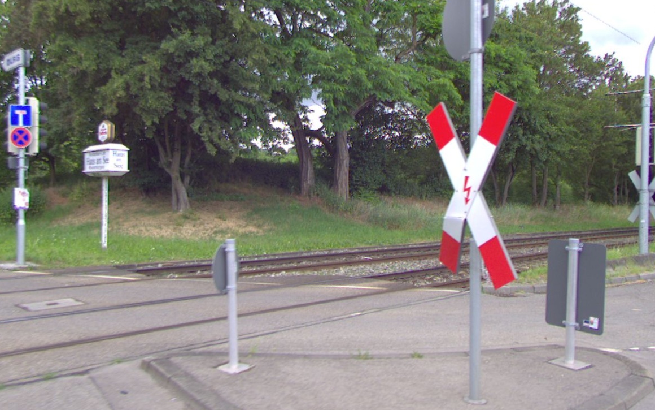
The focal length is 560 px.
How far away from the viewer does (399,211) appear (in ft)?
78.4

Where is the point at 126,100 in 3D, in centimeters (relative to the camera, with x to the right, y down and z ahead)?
(-629, -316, 1713)

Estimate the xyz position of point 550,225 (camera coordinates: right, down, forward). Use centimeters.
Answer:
(1201, 104, 3129)

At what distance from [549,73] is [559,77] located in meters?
3.74

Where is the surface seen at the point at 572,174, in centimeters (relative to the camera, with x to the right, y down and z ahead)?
(2103, -254, 4985)

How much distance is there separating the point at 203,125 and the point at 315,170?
411 inches

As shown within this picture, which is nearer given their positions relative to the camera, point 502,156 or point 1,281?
point 1,281

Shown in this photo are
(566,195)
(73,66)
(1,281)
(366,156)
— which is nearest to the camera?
(1,281)

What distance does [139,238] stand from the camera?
16144 millimetres

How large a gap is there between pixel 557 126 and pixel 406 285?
81.1ft

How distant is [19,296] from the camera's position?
7975mm

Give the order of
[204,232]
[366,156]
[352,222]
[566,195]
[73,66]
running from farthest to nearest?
[566,195]
[366,156]
[352,222]
[204,232]
[73,66]

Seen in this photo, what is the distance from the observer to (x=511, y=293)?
9966 mm

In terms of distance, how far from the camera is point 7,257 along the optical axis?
1205 centimetres

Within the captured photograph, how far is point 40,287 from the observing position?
895 cm

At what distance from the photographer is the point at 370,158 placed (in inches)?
1072

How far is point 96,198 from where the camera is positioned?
24355mm

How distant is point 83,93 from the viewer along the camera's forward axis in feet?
66.2

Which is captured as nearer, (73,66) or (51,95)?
(73,66)

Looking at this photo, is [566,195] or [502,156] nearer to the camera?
[502,156]

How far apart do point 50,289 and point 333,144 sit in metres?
19.4

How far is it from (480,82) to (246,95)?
1312 cm

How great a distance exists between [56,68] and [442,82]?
15530 millimetres
